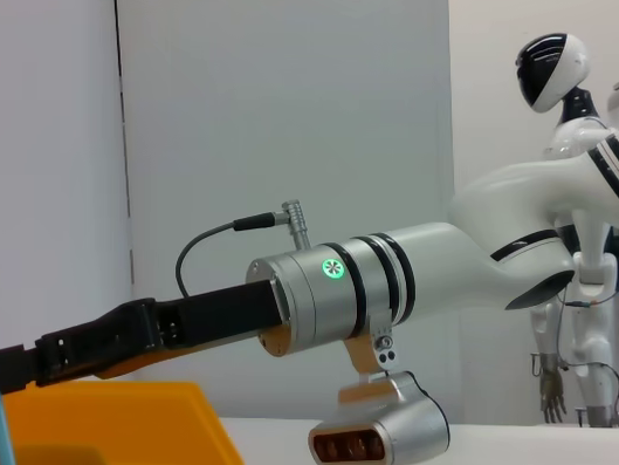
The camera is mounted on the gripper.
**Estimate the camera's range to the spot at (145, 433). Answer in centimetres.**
I'd say 52.0 cm.

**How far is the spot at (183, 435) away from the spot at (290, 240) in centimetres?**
It comes to 37.0 cm.

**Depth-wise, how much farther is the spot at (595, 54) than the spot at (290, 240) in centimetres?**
Around 161.6 cm deeper.

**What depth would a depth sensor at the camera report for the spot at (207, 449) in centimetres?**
Roughly 50.9 cm from the viewpoint.

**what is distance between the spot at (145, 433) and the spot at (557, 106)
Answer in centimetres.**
About 221.6 cm.

